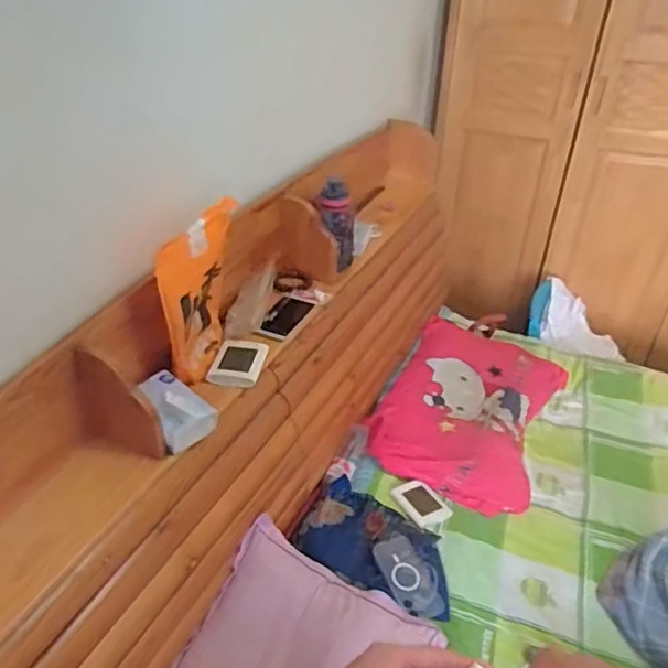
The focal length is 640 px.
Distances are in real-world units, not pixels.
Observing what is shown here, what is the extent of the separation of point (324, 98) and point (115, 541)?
101.8 centimetres

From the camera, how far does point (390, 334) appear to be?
5.725 feet

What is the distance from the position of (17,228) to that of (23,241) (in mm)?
28

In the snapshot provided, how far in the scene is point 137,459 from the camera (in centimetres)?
98.6

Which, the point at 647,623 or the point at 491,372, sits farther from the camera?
the point at 491,372

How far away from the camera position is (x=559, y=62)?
6.464ft

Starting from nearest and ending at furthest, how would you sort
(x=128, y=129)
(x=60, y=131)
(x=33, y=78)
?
(x=33, y=78) → (x=60, y=131) → (x=128, y=129)

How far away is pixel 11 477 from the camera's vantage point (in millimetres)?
860

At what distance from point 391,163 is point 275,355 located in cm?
90.9

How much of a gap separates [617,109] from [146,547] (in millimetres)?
1763

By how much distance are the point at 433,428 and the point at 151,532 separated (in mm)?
799

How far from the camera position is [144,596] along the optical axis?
94.4cm

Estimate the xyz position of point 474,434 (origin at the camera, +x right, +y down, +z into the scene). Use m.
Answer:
(0.335, 0.247, 1.571)

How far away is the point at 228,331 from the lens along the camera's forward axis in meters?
1.264

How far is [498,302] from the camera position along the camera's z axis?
242.2 centimetres

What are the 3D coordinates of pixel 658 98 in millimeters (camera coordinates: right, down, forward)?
(869, -627, 1911)

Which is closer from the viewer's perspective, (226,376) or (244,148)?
(226,376)

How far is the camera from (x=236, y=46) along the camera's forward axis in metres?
1.237

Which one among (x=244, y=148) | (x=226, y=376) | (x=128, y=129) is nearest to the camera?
(x=128, y=129)

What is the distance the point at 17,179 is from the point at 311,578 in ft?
2.717

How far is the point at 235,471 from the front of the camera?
1.144 metres

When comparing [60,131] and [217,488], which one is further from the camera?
[217,488]

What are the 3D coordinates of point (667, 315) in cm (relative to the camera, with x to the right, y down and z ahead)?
(106.8, -4.8, 221.2)
